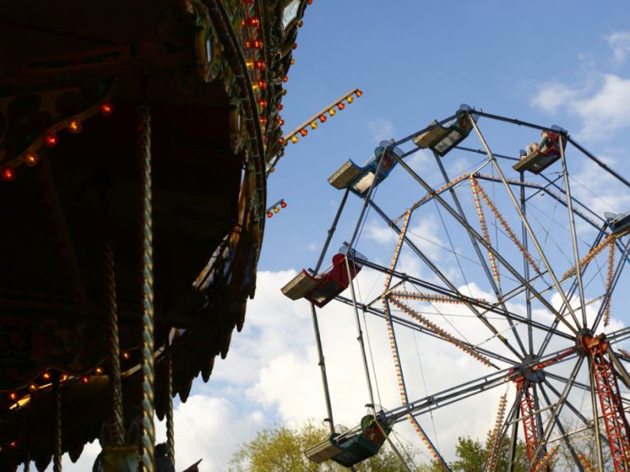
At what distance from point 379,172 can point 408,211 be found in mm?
1716

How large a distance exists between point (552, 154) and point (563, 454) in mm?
8544

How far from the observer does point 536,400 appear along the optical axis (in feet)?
55.3

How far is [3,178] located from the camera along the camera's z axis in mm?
5066

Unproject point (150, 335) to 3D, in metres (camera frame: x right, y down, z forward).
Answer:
(-1.01, 0.61, 4.58)

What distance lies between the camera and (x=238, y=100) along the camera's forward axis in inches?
207

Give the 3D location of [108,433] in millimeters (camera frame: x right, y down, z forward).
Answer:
(-1477, 1412, 5328)

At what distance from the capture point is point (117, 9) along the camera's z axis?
16.1 ft

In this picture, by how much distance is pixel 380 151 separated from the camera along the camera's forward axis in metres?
18.0

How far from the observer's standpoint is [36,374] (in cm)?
821

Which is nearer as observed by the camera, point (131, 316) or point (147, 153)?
point (147, 153)

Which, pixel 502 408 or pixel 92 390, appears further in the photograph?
pixel 502 408

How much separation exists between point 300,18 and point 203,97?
220 centimetres

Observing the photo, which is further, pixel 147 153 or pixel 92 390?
pixel 92 390

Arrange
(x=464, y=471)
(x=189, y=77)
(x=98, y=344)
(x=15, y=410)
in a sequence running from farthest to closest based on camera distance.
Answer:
(x=464, y=471) → (x=15, y=410) → (x=98, y=344) → (x=189, y=77)

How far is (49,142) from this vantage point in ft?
16.5

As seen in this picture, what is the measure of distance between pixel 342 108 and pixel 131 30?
5090 millimetres

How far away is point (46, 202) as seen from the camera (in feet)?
22.4

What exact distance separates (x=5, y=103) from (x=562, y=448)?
21384mm

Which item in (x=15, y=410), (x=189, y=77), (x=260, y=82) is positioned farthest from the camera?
(x=15, y=410)

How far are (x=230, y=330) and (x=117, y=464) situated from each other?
4698mm

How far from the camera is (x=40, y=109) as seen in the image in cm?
502

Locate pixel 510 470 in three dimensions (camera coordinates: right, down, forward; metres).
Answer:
(3.87, 4.63, 14.77)
